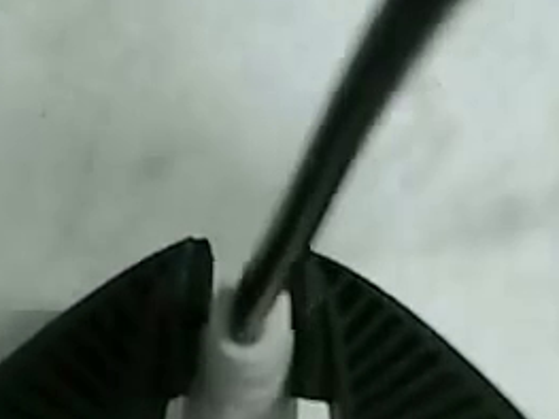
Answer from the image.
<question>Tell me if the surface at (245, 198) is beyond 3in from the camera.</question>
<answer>Yes</answer>
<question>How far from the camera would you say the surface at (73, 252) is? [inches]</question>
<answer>Roughly 6.1in from the viewpoint.</answer>
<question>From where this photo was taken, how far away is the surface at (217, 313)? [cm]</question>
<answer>I'd estimate 12.9cm.</answer>
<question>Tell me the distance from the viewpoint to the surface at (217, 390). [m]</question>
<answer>0.127m, roughly.</answer>
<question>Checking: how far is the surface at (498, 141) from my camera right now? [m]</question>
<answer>About 0.157m from the camera.</answer>
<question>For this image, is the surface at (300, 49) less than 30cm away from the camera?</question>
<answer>Yes</answer>
